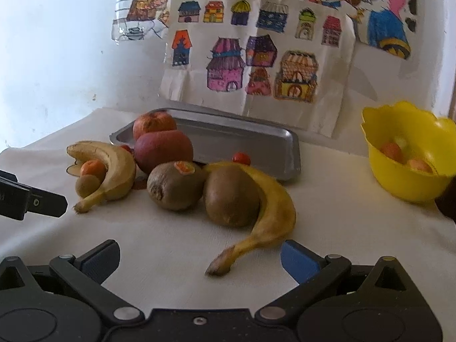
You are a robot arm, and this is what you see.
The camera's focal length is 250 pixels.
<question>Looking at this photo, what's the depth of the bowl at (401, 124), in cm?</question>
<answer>approximately 36.6 centimetres</answer>
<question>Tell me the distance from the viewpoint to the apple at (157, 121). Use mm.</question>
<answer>approximately 359 millimetres</answer>
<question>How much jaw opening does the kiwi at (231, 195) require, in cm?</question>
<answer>approximately 5.3 centimetres</answer>
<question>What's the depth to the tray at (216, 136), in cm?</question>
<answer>approximately 46.2 centimetres</answer>
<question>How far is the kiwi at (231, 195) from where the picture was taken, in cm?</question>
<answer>approximately 22.8 centimetres</answer>
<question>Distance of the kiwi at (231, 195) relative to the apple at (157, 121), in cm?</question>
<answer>approximately 19.0 centimetres</answer>
